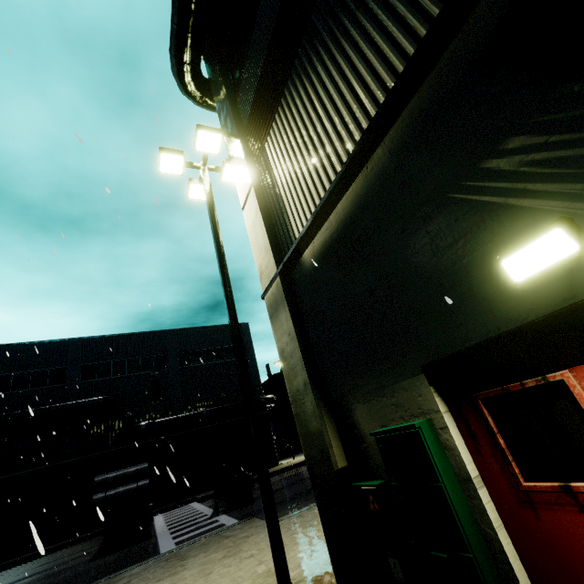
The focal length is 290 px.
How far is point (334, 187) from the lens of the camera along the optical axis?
12.9 ft

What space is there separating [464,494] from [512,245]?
7.58ft

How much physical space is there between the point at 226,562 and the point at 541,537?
699 centimetres

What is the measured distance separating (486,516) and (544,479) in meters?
0.63

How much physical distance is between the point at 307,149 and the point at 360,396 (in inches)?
158

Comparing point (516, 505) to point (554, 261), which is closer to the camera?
point (554, 261)

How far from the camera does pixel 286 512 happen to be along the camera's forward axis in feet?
35.1

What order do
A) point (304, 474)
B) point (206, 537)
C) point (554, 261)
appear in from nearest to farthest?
point (554, 261), point (206, 537), point (304, 474)

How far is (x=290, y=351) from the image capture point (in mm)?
5340

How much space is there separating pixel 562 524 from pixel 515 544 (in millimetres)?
512

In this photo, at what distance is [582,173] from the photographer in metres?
1.94

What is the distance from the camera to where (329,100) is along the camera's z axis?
4.36 meters

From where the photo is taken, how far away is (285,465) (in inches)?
1007

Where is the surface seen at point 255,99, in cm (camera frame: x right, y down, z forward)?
(-85, -454, 690)

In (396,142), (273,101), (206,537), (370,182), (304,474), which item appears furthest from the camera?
(304,474)

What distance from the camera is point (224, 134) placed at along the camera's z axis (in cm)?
862

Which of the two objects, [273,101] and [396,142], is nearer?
[396,142]

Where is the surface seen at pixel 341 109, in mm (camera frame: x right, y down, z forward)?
(702, -2569, 4121)

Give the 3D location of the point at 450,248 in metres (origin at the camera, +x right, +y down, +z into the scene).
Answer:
(1.51, -0.41, 2.78)

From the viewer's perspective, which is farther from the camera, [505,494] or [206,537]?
[206,537]

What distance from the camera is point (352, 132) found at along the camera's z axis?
12.9 ft

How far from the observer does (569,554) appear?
2.16 metres

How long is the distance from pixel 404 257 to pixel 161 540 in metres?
15.7
